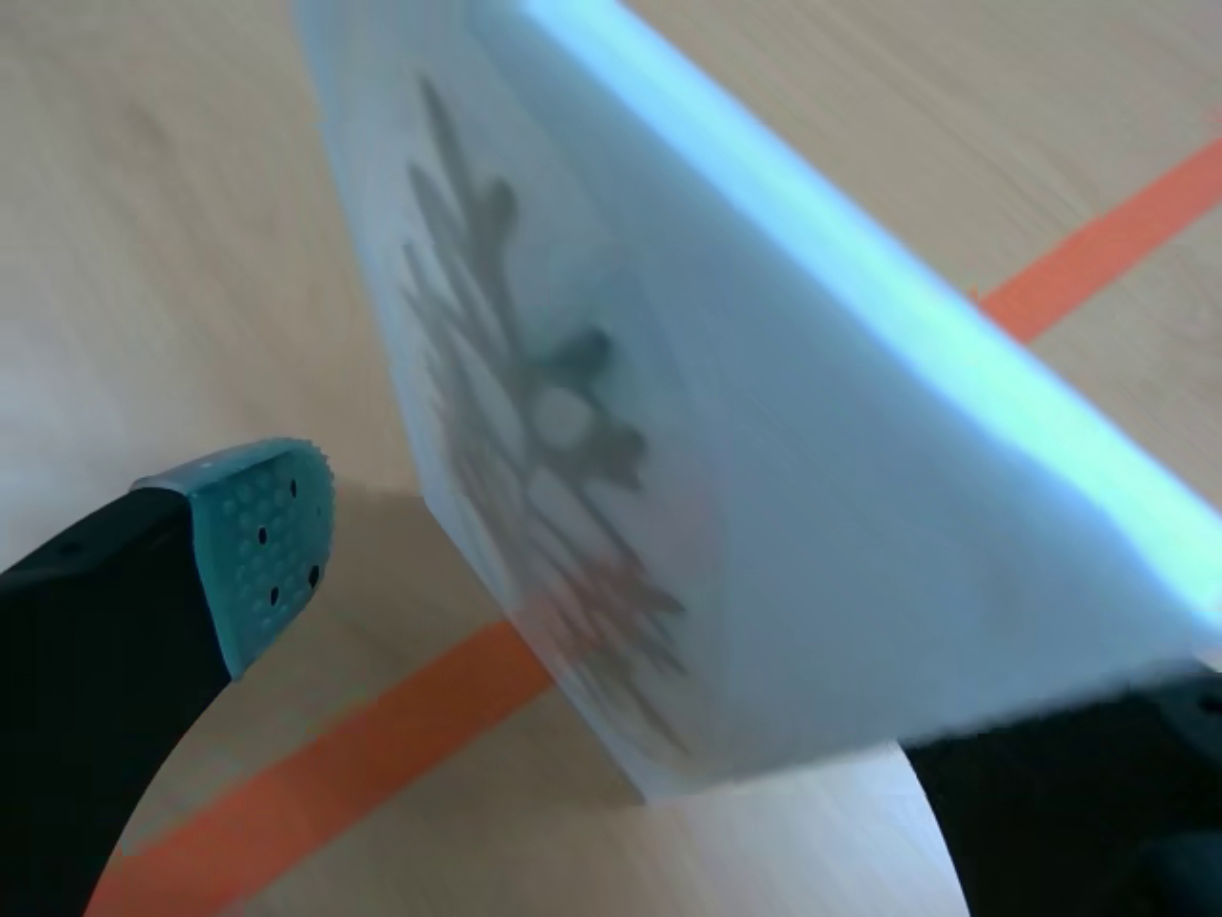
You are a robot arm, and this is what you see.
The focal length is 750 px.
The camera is 182 mm above the work surface.
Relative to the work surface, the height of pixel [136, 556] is 94 mm.
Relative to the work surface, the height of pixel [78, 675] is 93 mm.
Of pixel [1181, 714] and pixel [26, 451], pixel [1181, 714] is higher.
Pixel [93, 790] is 83 mm above the work surface.
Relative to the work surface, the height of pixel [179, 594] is 85 mm.
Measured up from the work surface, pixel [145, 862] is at 0 mm.
